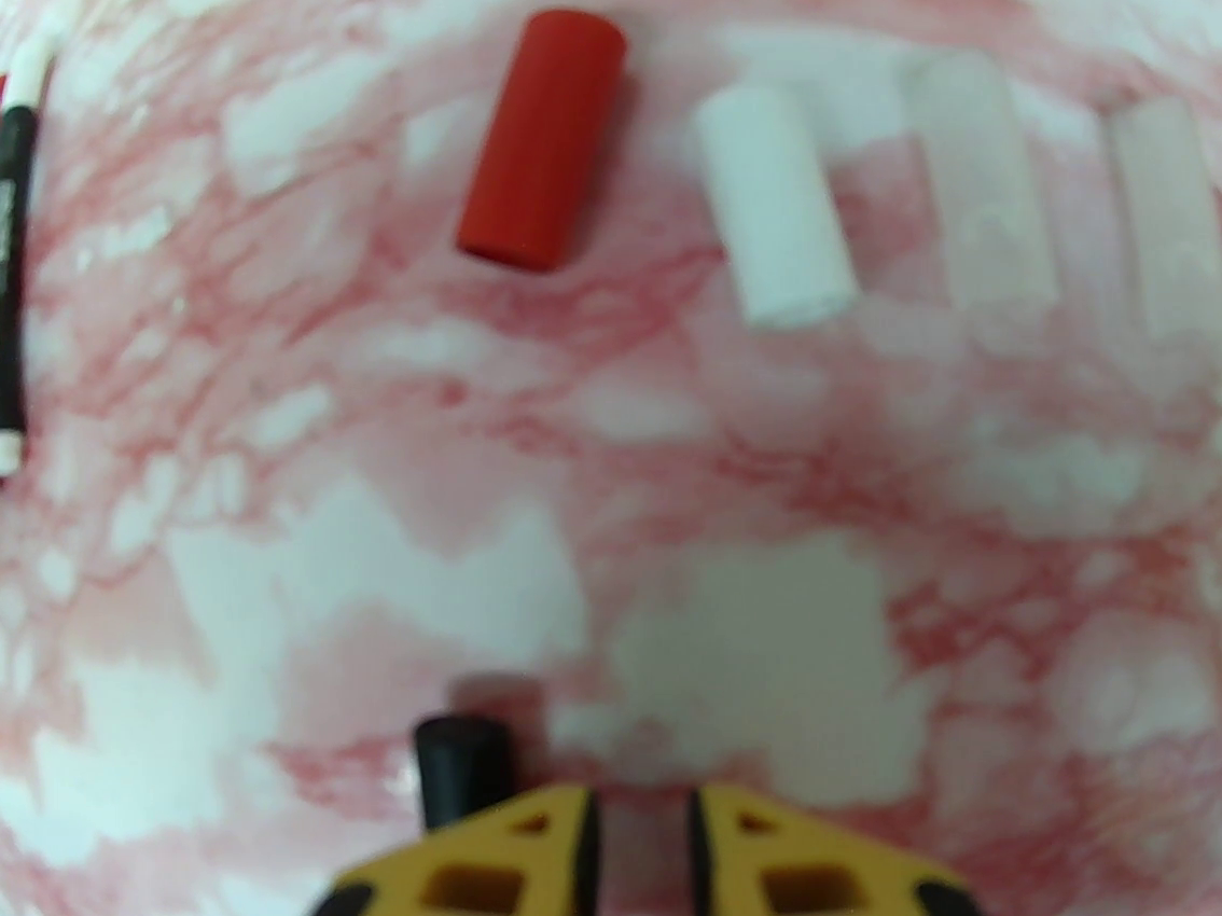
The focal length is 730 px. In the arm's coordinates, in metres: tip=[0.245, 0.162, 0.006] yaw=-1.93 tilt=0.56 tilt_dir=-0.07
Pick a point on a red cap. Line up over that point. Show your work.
Red cap: at (533, 172)
Where the gripper would land: (673, 801)
Error right in the image ≈ -0.015 m
Error up in the image ≈ 0.088 m
Image right, in the arm's axes = (cos(yaw), sin(yaw)) = (cos(-1.93), sin(-1.93)) = (-0.352, -0.936)
Image up, in the arm's axes = (-sin(yaw), cos(yaw)) = (0.936, -0.352)
Move = error right × image right + error up × image up = -0.015 × (-0.352, -0.936) + 0.088 × (0.936, -0.352) = (0.088, -0.017) m
Goal = tip + move = (0.245, 0.162) + (0.088, -0.017) = (0.333, 0.145) m
Distance to move = √(0.088² + (-0.017)²) = 0.090 m
Lined up to begin with (within 0.02 m)? 0.090 ≥ 0.02, so no
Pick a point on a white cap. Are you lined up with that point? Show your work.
White cap: at (763, 172)
Where the gripper would land: (673, 801)
Error right in the image ≈ 0.014 m
Error up in the image ≈ 0.084 m
Image right, in the arm's axes = (cos(yaw), sin(yaw)) = (cos(-1.93), sin(-1.93)) = (-0.352, -0.936)
Image up, in the arm's axes = (-sin(yaw), cos(yaw)) = (0.936, -0.352)
Move = error right × image right + error up × image up = 0.014 × (-0.352, -0.936) + 0.084 × (0.936, -0.352) = (0.074, -0.043) m
Goal = tip + move = (0.245, 0.162) + (0.074, -0.043) = (0.319, 0.119) m
Distance to move = √(0.074² + (-0.043)²) = 0.086 m
Lined up (within 0.02 m)? 0.086 ≥ 0.02, so no
